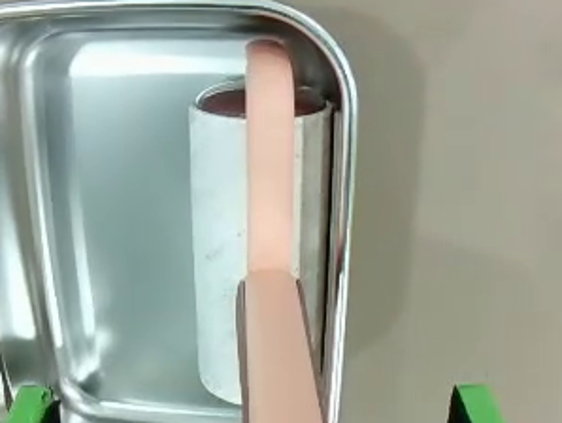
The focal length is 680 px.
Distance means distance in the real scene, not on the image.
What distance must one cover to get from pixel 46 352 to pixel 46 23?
0.133 meters

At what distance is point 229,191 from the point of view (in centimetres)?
19.9

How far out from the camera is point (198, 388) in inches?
11.00

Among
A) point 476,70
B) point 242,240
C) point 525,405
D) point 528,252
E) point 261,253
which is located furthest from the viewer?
point 525,405

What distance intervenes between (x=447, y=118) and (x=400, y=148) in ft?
0.066

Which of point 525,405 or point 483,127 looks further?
point 525,405

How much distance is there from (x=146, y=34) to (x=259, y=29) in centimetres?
4.1

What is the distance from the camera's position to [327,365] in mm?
217

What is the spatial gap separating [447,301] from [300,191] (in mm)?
98

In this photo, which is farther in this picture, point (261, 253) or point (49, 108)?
point (49, 108)

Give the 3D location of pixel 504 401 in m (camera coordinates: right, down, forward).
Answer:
(0.096, 0.080, 0.275)

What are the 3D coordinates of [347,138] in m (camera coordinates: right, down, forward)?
(0.018, -0.019, 0.182)

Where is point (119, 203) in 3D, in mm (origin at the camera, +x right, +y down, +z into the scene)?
(-61, -3, 254)

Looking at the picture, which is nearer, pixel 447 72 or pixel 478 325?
pixel 447 72

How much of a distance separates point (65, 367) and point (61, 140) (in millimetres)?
98

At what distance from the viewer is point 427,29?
225mm

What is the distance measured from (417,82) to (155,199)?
104mm

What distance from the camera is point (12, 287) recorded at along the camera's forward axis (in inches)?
9.68

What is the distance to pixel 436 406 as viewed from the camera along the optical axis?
27.8cm

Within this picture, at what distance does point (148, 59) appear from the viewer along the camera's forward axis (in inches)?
9.20

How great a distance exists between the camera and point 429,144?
0.785 feet

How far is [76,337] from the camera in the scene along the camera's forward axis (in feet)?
0.902

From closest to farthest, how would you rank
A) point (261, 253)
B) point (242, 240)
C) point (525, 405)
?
point (261, 253)
point (242, 240)
point (525, 405)
